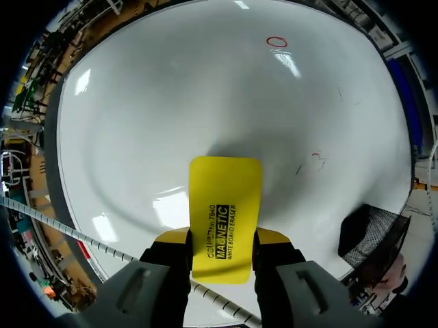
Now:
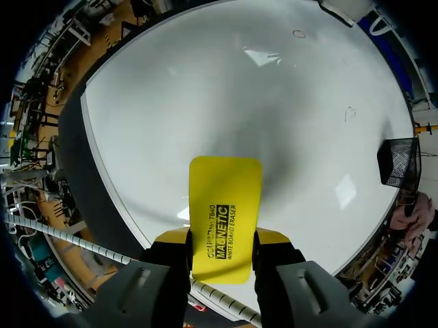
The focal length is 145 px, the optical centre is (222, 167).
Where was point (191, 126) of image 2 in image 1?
[105, 142]
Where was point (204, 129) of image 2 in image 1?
[112, 148]
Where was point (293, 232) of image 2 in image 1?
hidden
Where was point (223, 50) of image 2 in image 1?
[159, 60]
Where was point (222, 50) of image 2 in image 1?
[158, 60]
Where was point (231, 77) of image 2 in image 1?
[149, 95]
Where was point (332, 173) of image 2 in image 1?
hidden
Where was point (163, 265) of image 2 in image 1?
on the gripper
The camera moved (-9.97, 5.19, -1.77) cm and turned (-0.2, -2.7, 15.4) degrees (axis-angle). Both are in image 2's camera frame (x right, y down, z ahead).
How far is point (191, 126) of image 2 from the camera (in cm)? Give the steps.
In image 1: (105, 142)
Lens distortion: too large to triangulate
Estimated depth ≈ 15.0 cm
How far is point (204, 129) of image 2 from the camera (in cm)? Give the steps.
In image 1: (112, 148)
Lens distortion: too large to triangulate
Estimated depth ≈ 15.0 cm
